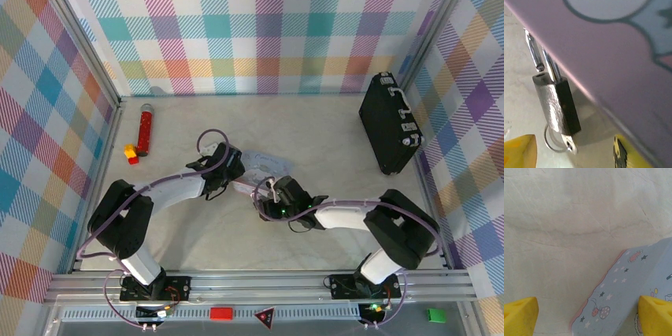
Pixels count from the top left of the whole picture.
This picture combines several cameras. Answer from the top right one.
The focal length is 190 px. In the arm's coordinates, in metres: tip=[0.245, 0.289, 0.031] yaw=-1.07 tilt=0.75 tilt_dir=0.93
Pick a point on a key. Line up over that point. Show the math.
Key: pixel (570, 144)
Where the gripper would land: (586, 139)
Offset right in the picture ≈ -0.010 m
Offset up in the picture ≈ -0.004 m
Picture right, in the arm's axes = (cos(yaw), sin(yaw)) = (cos(-1.07), sin(-1.07)) = (0.480, -0.877)
Picture up, in the arm's axes = (-sin(yaw), cos(yaw)) = (0.877, 0.480)
Move = offset right × picture right + offset up × picture up = -0.010 × (0.480, -0.877) + (-0.004) × (0.877, 0.480) = (-0.008, 0.007) m
Target = tip + move = (0.245, 0.289) + (-0.008, 0.007) = (0.237, 0.296) m
Length of the move = √((-0.008)² + 0.007²) = 0.011 m
Lined up before the move (within 0.02 m)? 0.011 < 0.02, so yes
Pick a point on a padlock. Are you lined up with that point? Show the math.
Padlock: pixel (557, 103)
Where the gripper would land: (586, 139)
Offset right in the picture ≈ -0.010 m
Offset up in the picture ≈ 0.020 m
Picture right, in the arm's axes = (cos(yaw), sin(yaw)) = (cos(-1.07), sin(-1.07)) = (0.480, -0.877)
Picture up, in the arm's axes = (-sin(yaw), cos(yaw)) = (0.877, 0.480)
Move = offset right × picture right + offset up × picture up = -0.010 × (0.480, -0.877) + 0.020 × (0.877, 0.480) = (0.013, 0.018) m
Target = tip + move = (0.245, 0.289) + (0.013, 0.018) = (0.258, 0.307) m
Length of the move = √(0.013² + 0.018²) = 0.022 m
Lined up (within 0.02 m)? 0.022 ≥ 0.02, so no
